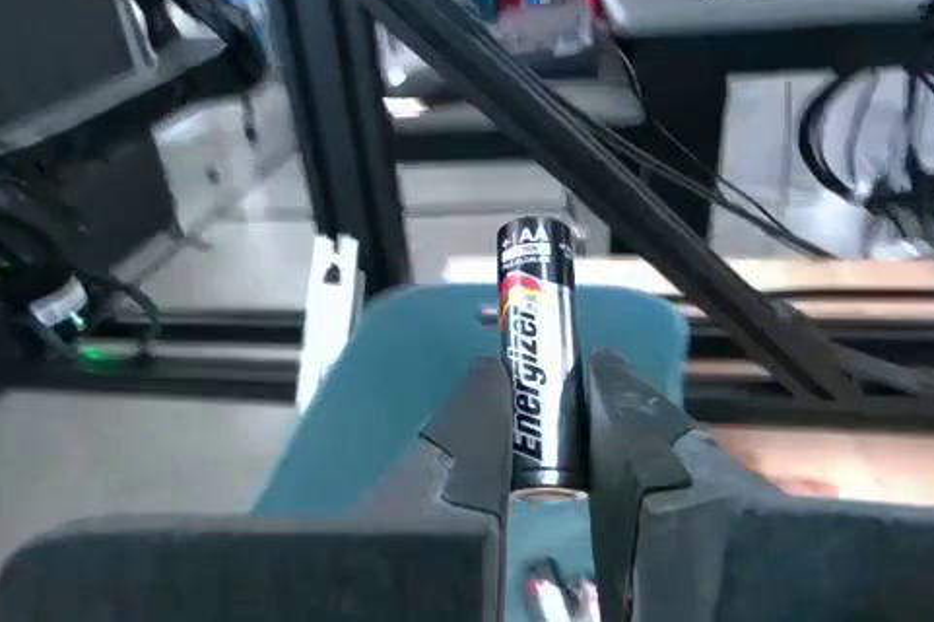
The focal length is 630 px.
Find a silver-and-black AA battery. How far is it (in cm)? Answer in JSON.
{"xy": [534, 238], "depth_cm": 11.8}
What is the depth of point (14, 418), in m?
1.764
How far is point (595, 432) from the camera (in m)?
0.076
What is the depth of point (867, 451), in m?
0.296
